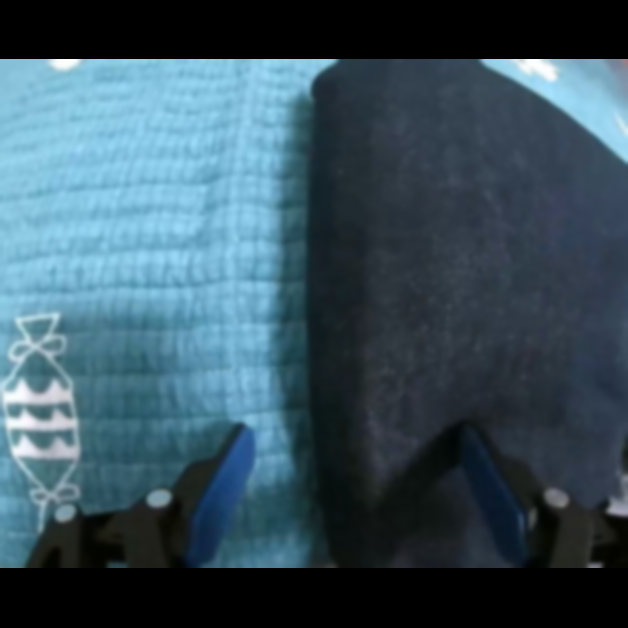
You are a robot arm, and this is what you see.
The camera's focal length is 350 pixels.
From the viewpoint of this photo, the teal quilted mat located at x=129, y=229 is 14.1 cm away.
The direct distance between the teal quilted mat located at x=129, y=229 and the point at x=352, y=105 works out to 11.2 cm.
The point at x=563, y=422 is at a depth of 12.4 cm.
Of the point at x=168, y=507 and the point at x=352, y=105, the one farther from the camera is the point at x=352, y=105.
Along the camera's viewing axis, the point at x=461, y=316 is 12.2 cm out.
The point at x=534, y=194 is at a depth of 14.1 cm.
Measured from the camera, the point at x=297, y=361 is 14.3 cm away.
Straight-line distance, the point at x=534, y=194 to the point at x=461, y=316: 8.4 cm.
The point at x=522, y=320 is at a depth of 12.8 cm.
